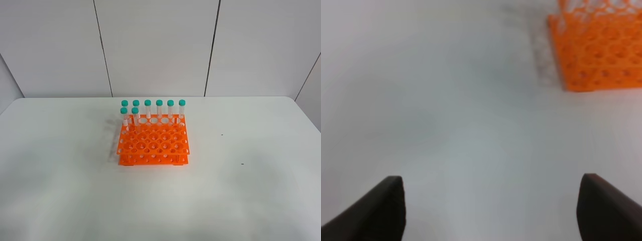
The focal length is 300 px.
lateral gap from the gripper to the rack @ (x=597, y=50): Right: 15 centimeters.
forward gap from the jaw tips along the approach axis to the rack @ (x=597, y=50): 33 centimeters.
